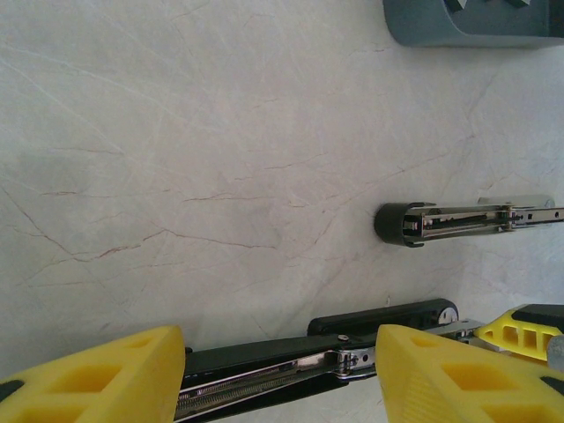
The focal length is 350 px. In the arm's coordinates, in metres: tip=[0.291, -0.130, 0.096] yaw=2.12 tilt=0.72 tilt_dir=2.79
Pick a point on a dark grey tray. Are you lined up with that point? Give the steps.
Dark grey tray: at (418, 22)
Spot straight below the gripper: (180, 285)
Gap right in the image ≈ 0.134 m
Gap up in the image ≈ 0.143 m
Image right, in the arm's axes = (cos(yaw), sin(yaw)) = (cos(2.12), sin(2.12)) = (-0.522, 0.853)
Image up, in the arm's axes = (-sin(yaw), cos(yaw)) = (-0.853, -0.522)
Move = gap right × image right + gap up × image up = 0.134 × (-0.522, 0.853) + 0.143 × (-0.853, -0.522) = (-0.192, 0.040) m
Target = tip + move = (0.291, -0.130) + (-0.192, 0.040) = (0.099, -0.090) m
Length of the move = √((-0.192)² + 0.040²) = 0.196 m
Lined up (within 0.02 m)? 0.196 ≥ 0.02, so no
